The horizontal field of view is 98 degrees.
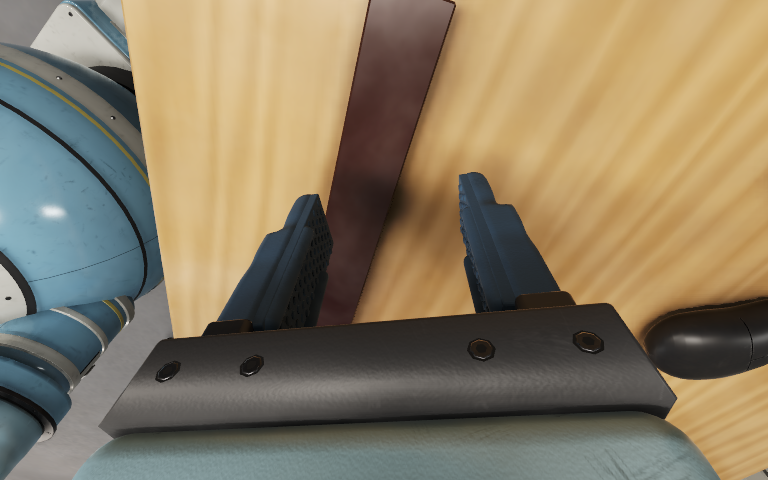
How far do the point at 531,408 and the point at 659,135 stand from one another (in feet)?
0.73

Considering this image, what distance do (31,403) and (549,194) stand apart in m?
0.69

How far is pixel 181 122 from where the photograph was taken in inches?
8.10

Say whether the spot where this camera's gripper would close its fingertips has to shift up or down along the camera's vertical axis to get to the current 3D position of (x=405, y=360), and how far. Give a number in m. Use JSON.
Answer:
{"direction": "down", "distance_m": 0.035}

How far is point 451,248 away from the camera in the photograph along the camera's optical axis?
252 mm

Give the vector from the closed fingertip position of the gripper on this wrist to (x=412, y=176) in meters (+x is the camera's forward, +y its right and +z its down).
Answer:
(0.067, 0.015, -0.028)

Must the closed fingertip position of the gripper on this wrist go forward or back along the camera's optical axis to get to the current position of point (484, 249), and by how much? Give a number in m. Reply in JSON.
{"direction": "back", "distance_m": 0.055}

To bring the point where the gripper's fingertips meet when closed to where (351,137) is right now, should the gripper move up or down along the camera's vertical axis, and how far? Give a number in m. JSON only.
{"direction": "up", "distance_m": 0.046}

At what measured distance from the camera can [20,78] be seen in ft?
1.63

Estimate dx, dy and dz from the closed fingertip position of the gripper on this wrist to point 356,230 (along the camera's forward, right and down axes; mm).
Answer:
(79, -22, 7)

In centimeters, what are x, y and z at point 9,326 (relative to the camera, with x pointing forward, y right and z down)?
(51.7, -57.5, 13.3)

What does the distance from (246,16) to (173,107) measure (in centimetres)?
7.1

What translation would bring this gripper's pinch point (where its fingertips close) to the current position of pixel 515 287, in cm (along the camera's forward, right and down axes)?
(-7.0, 2.9, 2.5)

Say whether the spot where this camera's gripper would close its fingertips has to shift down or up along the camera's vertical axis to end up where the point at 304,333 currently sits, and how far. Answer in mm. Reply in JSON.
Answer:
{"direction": "down", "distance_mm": 32}

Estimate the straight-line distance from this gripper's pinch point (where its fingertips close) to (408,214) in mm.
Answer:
85

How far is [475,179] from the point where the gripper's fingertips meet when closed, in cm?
4.0

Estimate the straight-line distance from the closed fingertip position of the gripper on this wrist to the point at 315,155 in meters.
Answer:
0.09

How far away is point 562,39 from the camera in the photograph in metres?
0.17

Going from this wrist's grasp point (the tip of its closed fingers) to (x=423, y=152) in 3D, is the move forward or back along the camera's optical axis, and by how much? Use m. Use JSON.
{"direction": "forward", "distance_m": 0.057}

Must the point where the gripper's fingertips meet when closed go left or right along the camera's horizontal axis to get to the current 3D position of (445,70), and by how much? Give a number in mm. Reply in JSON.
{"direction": "right", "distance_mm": 30}
